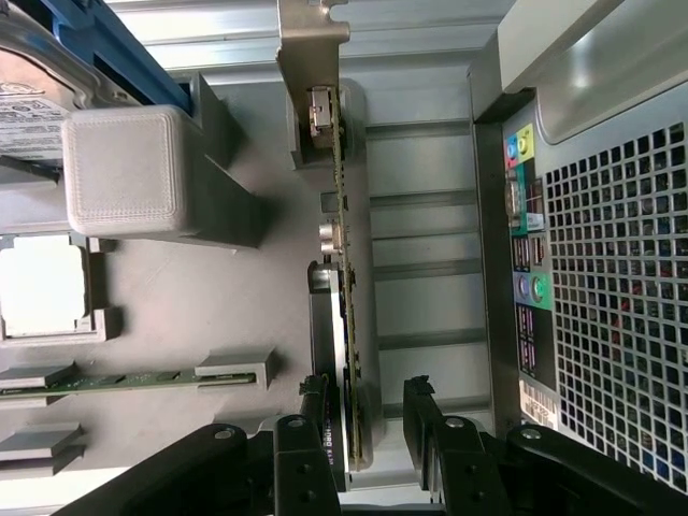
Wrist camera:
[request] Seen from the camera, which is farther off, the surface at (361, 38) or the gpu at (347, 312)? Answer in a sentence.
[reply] Measured from the camera, the farther of the surface at (361, 38) and the gpu at (347, 312) is the surface at (361, 38).
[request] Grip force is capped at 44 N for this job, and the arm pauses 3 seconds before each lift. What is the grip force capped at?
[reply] 44 N
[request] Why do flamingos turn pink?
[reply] They get their pink colour from pigments in the algae and shrimp they eat.
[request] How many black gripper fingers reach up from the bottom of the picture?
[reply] Two
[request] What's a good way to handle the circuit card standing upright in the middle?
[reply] Hold it by its edges or bracket and avoid touching the contacts and components.
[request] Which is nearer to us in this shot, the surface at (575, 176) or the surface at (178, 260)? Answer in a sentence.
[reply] Between the surface at (575, 176) and the surface at (178, 260), the one more in the foreground is the surface at (575, 176).
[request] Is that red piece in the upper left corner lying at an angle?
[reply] It's angled, but blue, not red.
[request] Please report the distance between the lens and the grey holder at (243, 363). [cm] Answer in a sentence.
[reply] From the lens, the grey holder at (243, 363) is about 21.4cm away.
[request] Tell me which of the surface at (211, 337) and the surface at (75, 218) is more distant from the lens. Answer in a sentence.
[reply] As for the surface at (211, 337) and the surface at (75, 218), the farther away is the surface at (211, 337).
